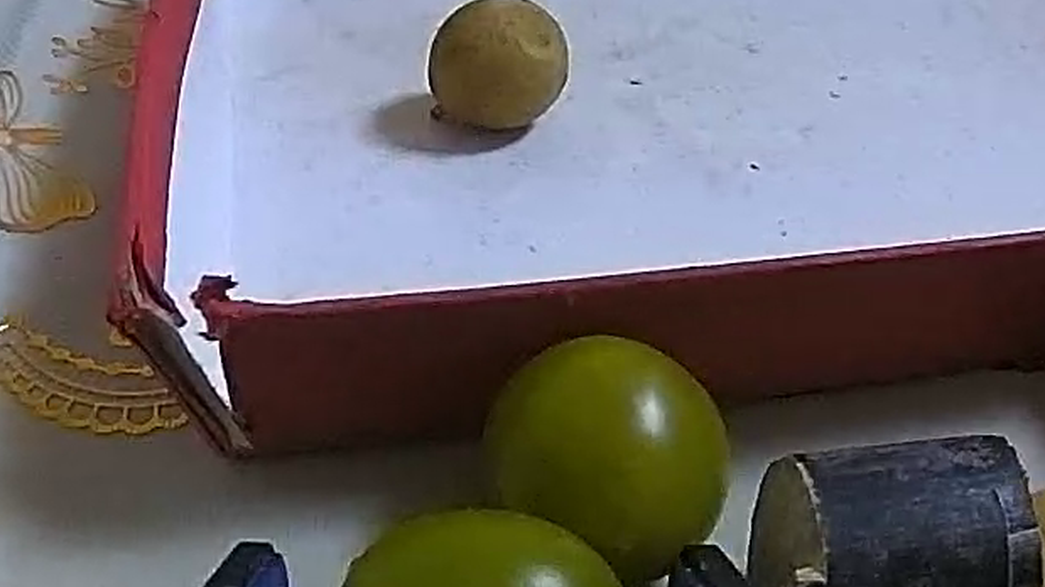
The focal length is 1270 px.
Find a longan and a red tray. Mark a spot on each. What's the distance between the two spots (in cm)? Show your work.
Longan: at (498, 59), depth ≈ 25.8 cm
Red tray: at (828, 329), depth ≈ 19.1 cm
Difference across the image ≈ 7.2 cm
Depth difference = 25.8 − 19.1 = 6.7 cm
Straight-line distance = √(difference across the image² + depth difference²) = √(7.2² + 6.7²) = 9.8 cm
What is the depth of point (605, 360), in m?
0.166
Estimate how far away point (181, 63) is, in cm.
25.3
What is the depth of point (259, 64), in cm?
29.3
